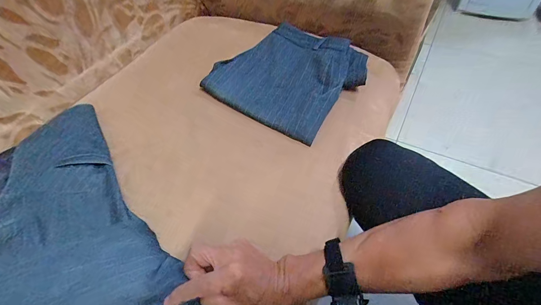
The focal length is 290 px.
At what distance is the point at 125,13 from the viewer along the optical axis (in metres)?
0.715

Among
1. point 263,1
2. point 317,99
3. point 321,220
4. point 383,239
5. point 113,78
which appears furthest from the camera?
point 263,1

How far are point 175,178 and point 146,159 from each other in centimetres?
7.2

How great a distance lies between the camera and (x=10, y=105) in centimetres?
56.7

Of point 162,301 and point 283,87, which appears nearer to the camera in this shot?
point 162,301

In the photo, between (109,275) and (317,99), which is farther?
(317,99)

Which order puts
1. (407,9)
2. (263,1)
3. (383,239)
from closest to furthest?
(383,239) < (407,9) < (263,1)

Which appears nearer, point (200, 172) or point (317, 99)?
point (200, 172)

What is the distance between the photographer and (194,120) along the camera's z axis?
1.842 feet

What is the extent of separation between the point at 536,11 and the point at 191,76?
5.271 ft

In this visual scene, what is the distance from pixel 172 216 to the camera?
449mm

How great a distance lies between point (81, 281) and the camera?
12.88 inches

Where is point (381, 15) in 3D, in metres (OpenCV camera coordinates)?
(0.248, -0.306, 0.636)

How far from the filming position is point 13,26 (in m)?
0.544

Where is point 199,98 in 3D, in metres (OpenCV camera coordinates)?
(-0.149, -0.112, 0.598)

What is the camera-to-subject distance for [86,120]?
542mm

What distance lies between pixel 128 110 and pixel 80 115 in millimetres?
87

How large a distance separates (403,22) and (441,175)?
1.252 ft

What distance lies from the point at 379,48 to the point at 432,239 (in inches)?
22.39

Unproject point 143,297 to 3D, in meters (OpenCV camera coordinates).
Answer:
(-0.147, 0.168, 0.331)

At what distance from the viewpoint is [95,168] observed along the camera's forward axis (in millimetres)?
465

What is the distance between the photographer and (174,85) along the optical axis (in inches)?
25.21

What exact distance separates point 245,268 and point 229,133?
27.1cm
